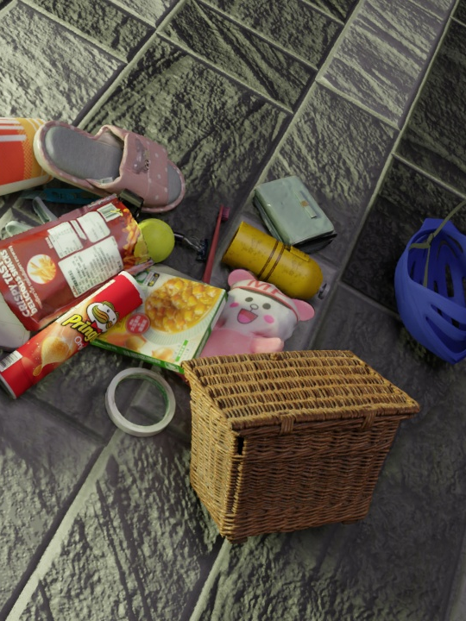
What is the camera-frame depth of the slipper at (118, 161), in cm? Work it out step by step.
Edge pixels: (35, 135), (186, 190)
Physical size across the view ≈ 23.6 cm
Apparent size = √((186 - 35)² + (190 - 135)²) = 161 px
Focal length ≈ 790 px
Distance = focal length × physical size / apparent size = 790 × 23.6 / 161 = 115.8 cm
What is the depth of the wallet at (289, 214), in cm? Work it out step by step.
Edge pixels: (268, 181), (317, 251)
Physical size across the view ≈ 13.8 cm
Apparent size = √((317 - 268)² + (251 - 181)²) = 85 px
Distance = focal length × physical size / apparent size = 790 × 13.8 / 85 = 128.3 cm
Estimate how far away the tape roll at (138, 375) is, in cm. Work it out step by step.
Edge pixels: (105, 402), (176, 402)
Physical size across the view ≈ 9.5 cm
Apparent size = 176 - 105 = 71 px
Distance = focal length × physical size / apparent size = 790 × 9.5 / 71 = 105.7 cm
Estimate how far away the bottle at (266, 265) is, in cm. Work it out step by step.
Edge pixels: (229, 242), (320, 289)
Physical size across the view ≈ 15.6 cm
Apparent size = √((320 - 229)² + (289 - 242)²) = 102 px
Distance = focal length × physical size / apparent size = 790 × 15.6 / 102 = 120.8 cm
